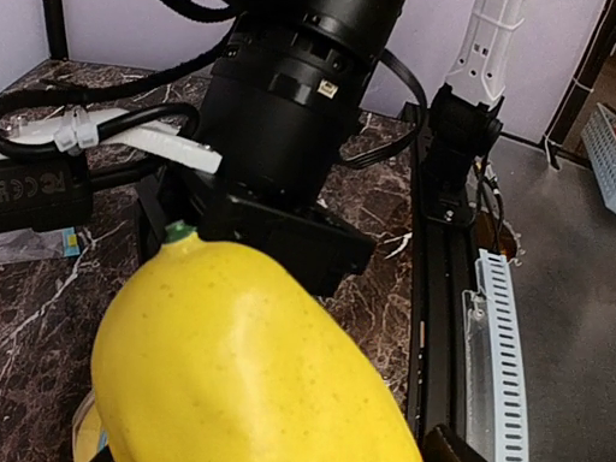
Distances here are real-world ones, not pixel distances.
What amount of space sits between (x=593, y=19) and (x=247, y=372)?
2.516ft

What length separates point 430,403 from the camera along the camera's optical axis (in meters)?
0.328

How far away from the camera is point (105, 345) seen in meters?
0.070

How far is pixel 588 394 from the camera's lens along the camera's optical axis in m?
0.350

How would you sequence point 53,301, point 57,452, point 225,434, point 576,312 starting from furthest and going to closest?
point 576,312
point 53,301
point 57,452
point 225,434

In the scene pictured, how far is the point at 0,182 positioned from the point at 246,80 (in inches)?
3.37

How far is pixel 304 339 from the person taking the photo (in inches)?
2.87

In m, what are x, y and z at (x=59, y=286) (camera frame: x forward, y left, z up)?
(0.341, 0.235, -0.053)

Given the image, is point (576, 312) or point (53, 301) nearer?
point (53, 301)

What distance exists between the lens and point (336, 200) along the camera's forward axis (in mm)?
491

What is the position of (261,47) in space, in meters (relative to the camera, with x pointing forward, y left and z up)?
(0.127, 0.015, 0.061)

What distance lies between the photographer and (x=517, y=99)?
0.654m

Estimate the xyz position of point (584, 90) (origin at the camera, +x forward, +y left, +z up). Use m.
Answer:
(0.591, -0.492, 0.245)

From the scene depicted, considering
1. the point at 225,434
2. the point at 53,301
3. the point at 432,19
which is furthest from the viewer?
the point at 432,19

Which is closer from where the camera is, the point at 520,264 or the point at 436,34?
the point at 520,264

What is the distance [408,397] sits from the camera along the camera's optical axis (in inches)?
12.98

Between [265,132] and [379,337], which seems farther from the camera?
[379,337]

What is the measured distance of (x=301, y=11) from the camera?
0.120 m

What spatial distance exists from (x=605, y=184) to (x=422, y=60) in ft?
1.277

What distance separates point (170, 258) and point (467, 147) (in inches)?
18.36

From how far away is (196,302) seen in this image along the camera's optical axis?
0.067 m

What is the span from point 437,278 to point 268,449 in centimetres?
39.7

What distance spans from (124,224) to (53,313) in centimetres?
12.6
